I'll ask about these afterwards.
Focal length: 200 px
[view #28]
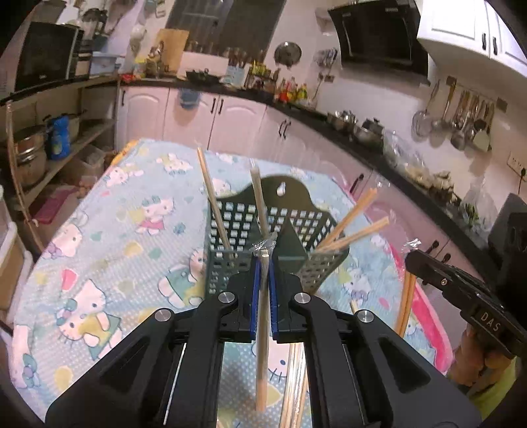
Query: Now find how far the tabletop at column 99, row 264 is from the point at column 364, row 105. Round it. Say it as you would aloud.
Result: sixty-seven inches
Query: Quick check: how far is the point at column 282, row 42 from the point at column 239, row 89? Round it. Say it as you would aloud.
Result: thirty-two inches
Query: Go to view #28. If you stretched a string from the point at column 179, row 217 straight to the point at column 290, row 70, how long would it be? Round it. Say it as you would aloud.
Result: eighty-six inches
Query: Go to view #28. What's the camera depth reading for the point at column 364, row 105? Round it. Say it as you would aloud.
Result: fifty inches
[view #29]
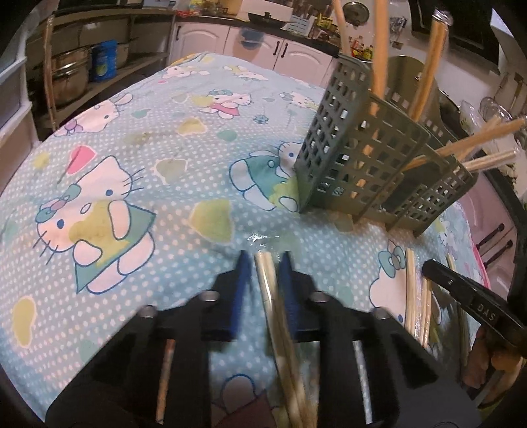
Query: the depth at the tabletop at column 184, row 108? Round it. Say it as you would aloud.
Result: nine inches
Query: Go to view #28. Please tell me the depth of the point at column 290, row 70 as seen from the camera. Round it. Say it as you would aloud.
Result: seventy-two inches
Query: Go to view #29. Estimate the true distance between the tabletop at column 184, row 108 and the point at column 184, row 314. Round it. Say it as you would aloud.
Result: nine inches
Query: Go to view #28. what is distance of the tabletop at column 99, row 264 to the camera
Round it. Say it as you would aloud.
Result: nine inches
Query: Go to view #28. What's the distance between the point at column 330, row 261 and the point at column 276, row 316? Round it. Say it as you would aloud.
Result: eight inches
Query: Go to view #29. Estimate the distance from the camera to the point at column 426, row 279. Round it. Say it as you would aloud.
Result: six inches
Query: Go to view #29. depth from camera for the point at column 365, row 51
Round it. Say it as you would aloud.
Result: fifty-one inches
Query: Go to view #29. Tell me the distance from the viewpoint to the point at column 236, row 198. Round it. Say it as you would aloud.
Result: six inches
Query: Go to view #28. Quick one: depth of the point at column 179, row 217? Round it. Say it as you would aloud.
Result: fourteen inches
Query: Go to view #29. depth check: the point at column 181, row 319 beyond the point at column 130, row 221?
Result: no
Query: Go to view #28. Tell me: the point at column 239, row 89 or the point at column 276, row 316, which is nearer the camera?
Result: the point at column 276, row 316
